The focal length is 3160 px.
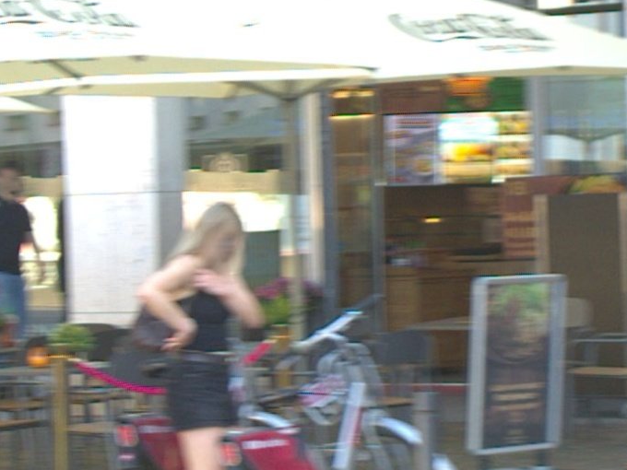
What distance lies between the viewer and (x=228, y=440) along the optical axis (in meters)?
12.6

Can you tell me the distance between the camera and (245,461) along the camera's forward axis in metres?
11.9

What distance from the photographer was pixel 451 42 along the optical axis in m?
17.5

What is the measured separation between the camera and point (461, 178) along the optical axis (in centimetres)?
3514

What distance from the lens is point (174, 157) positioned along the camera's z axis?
74.6ft
